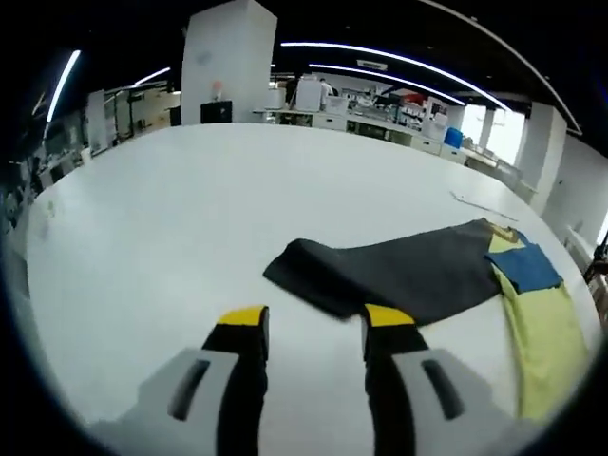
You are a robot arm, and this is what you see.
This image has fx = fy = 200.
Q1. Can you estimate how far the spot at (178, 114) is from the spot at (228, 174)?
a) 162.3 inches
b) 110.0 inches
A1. b

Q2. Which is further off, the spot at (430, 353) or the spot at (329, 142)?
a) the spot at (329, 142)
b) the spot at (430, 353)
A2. a

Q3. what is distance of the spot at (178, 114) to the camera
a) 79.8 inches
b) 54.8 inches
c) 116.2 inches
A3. a

